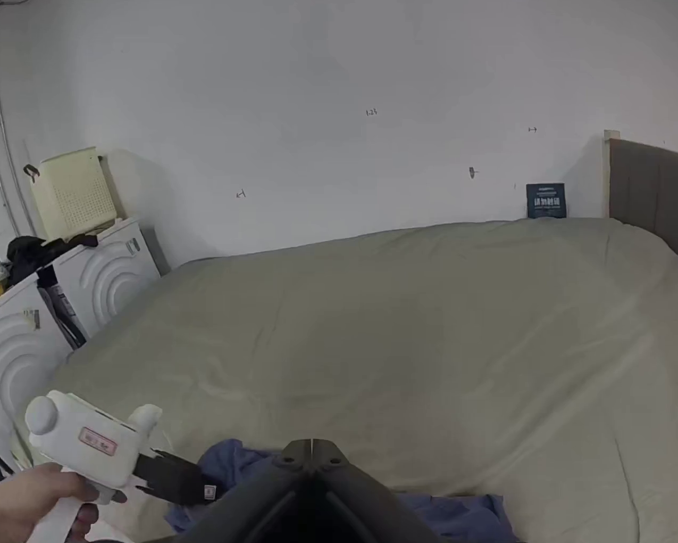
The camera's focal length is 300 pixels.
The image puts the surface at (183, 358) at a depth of 615mm.
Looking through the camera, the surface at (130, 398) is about 514mm away.
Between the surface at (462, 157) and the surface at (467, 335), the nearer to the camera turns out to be the surface at (467, 335).
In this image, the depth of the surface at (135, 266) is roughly 1302mm.
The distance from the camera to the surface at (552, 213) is 1033mm.
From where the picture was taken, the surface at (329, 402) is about 428mm away.
